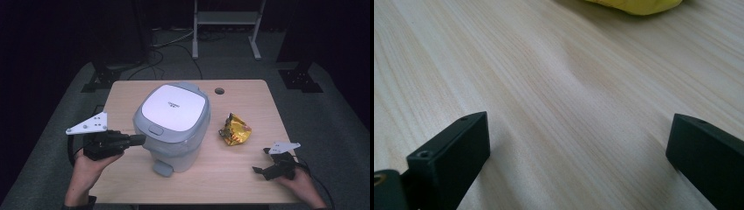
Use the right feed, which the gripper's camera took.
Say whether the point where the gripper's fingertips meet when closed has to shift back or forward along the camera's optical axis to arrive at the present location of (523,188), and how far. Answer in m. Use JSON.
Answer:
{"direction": "back", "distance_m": 0.021}

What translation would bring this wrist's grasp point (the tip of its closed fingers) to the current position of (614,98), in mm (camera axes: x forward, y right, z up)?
(2, 25, 10)

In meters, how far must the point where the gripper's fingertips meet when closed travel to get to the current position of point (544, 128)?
0.019

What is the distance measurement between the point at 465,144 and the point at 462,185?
0.014 metres

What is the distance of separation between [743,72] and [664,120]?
0.227 ft

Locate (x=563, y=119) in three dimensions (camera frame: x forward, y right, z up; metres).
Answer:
(0.108, 0.003, -0.008)

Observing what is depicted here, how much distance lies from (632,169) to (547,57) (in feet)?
0.280

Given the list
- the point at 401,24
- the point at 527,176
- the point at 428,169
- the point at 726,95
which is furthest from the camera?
the point at 401,24

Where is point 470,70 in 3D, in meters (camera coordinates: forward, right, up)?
(0.123, -0.057, 0.022)

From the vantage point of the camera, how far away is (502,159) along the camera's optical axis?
0.098m

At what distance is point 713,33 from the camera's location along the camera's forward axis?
139mm

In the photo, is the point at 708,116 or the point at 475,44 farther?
the point at 475,44

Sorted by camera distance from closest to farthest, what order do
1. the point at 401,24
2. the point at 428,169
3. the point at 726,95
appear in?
1. the point at 428,169
2. the point at 726,95
3. the point at 401,24

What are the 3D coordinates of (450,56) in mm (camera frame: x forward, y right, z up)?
(128, -74, 33)

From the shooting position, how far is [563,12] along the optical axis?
14.9 centimetres

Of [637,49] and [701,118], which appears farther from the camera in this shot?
[637,49]

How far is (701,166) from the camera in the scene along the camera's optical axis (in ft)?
0.222

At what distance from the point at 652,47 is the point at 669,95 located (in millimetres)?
38

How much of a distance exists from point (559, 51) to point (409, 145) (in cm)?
10.4

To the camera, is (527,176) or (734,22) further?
(734,22)

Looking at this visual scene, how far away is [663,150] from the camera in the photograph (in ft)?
0.329

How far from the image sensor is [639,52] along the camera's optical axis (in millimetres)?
131

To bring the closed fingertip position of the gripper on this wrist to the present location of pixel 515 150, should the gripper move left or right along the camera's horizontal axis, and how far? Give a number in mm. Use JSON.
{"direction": "left", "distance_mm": 31}

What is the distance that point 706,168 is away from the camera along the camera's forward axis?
6.6 cm

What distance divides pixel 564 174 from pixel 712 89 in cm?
10.5

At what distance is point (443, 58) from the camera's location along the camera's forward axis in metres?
0.127

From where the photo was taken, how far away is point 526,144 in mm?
101
